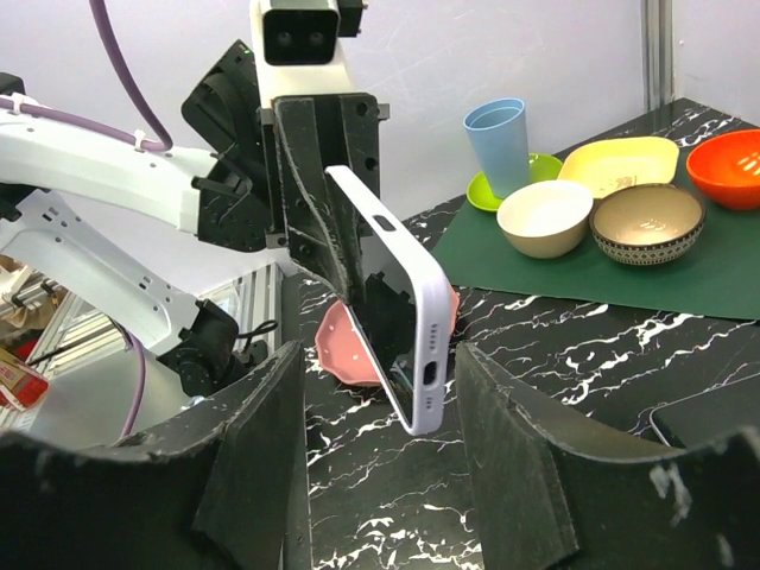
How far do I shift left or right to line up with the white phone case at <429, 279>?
right: 0.6 in
